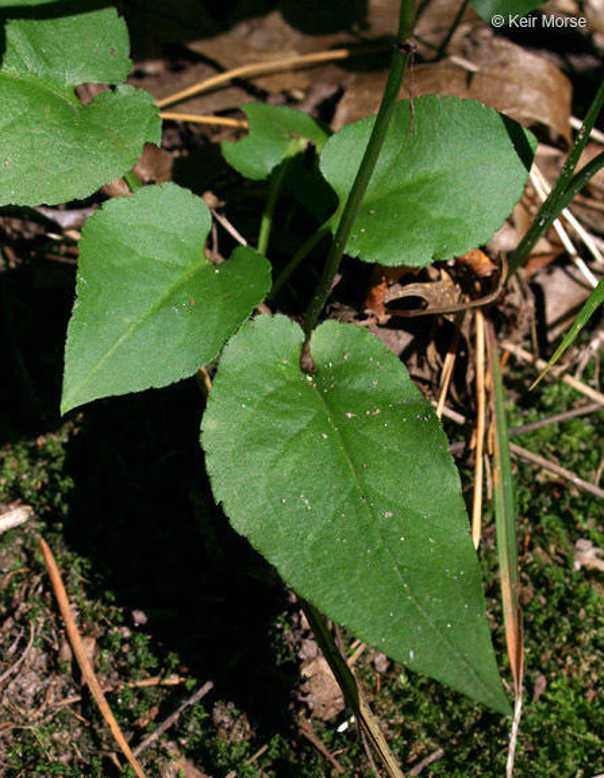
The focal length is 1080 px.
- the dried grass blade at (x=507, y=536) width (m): 0.003
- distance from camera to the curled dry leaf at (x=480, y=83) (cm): 27.7
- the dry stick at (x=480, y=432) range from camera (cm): 24.1
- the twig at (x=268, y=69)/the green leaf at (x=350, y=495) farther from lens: twig
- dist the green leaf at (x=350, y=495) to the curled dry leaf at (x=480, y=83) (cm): 13.3
